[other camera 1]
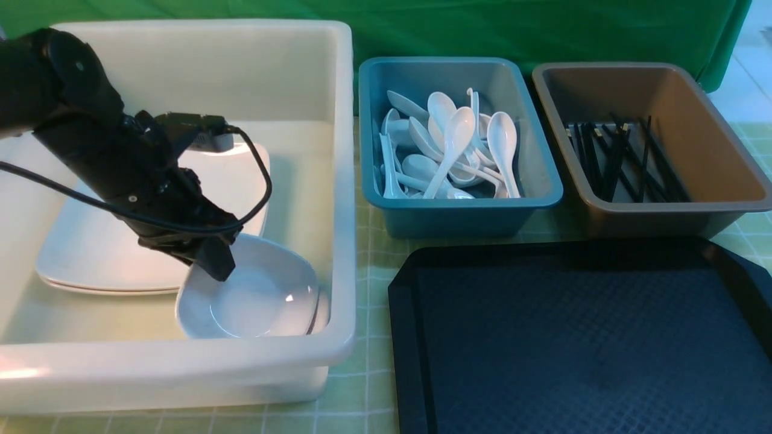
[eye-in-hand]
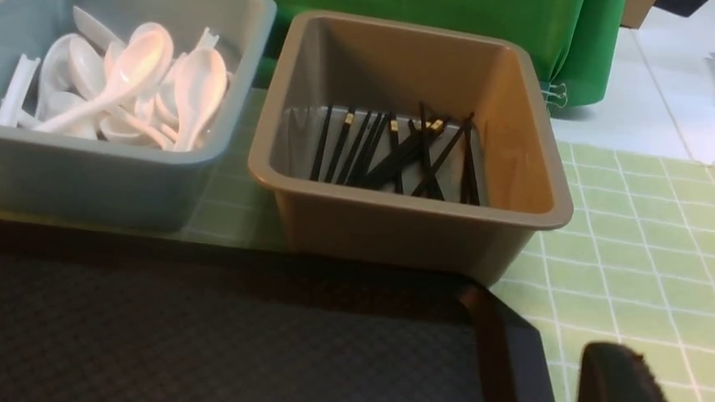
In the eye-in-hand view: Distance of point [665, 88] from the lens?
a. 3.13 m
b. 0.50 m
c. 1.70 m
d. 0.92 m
d.

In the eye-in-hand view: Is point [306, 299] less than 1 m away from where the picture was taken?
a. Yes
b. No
a.

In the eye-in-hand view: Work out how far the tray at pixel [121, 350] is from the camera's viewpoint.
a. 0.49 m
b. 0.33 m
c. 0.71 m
a.

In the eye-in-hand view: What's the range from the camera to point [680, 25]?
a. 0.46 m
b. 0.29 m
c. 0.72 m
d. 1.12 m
d.

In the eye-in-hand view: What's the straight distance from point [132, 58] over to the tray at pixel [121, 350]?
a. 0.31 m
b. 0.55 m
a.

